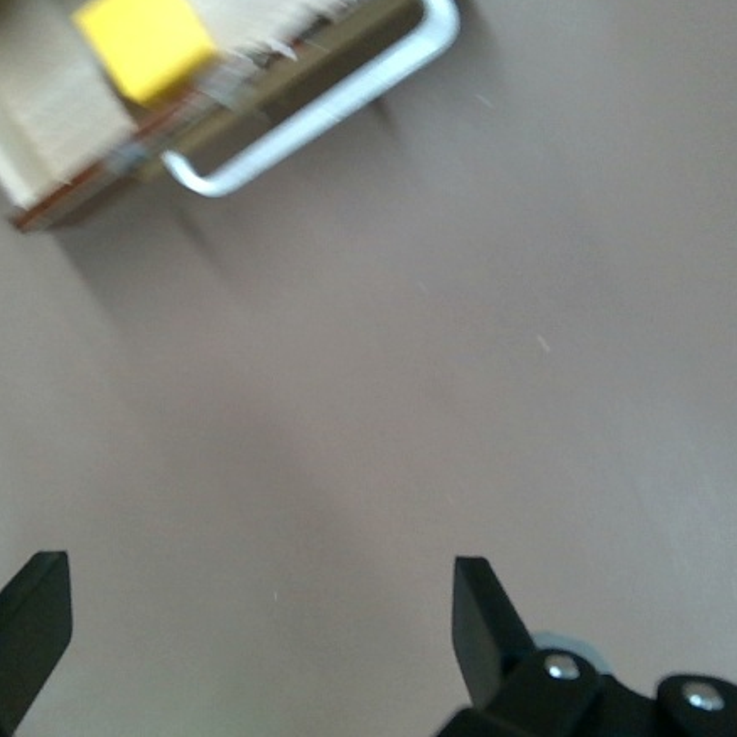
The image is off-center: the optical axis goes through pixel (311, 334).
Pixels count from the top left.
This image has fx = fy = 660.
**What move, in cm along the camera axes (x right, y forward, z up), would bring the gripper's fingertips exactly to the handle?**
7.4, 16.8, 21.4

